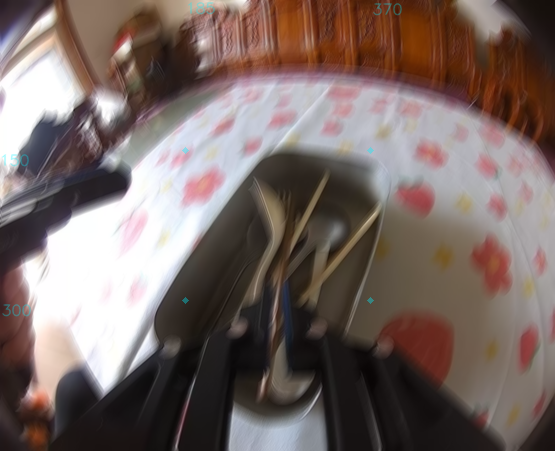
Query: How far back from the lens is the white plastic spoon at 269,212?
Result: 7.1 inches or so.
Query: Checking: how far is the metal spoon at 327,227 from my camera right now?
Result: Its depth is about 7.7 inches.
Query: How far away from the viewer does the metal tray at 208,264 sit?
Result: Approximately 6.6 inches.
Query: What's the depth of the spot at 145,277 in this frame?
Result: Maybe 8.5 inches.
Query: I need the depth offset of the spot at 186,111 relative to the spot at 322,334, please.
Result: 18.2 inches behind.
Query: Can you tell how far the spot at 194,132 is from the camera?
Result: Estimated at 16.1 inches.
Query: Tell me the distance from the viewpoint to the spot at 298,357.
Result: 2.7 inches, roughly.
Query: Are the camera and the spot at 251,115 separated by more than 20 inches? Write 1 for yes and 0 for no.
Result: 0
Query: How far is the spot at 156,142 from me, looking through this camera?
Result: It's about 17.7 inches away.
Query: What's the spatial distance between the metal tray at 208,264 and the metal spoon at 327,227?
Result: It's about 4.4 inches.
